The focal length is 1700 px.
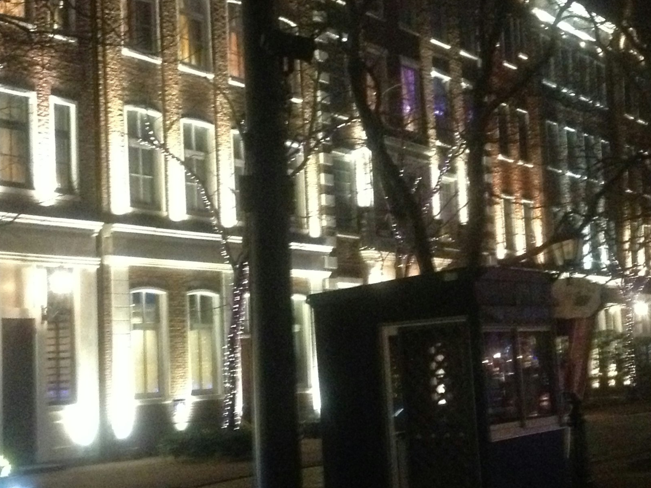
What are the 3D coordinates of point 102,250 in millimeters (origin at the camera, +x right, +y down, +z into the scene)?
(-4499, 116, 34504)

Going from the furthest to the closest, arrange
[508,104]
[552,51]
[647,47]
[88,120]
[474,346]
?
[508,104], [88,120], [647,47], [552,51], [474,346]

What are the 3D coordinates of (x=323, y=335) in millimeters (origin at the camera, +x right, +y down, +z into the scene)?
(-16, 796, 14922)

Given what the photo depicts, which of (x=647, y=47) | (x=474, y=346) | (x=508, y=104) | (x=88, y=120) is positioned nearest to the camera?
(x=474, y=346)

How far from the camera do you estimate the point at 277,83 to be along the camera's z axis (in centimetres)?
1432

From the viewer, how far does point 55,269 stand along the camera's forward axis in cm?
3329

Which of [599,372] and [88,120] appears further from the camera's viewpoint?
[599,372]

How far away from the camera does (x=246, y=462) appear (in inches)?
1251

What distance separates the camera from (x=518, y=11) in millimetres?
24607

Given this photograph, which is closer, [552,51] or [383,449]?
[383,449]

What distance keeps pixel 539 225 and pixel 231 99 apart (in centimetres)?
2231

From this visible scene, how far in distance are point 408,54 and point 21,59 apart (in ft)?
62.6

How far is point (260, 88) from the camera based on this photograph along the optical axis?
46.8 feet

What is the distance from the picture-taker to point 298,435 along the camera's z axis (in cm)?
1404

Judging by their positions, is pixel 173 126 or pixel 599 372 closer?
pixel 173 126

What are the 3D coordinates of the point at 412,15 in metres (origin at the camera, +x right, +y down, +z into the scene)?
(2.50, -6.54, 48.31)

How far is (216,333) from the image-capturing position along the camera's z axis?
3859cm

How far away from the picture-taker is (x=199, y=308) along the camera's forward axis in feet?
125

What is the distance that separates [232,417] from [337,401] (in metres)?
20.3

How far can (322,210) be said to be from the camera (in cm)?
4322

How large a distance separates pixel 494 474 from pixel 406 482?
2.58 feet

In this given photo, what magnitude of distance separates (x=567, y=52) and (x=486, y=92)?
103 ft

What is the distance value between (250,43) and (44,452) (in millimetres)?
19840
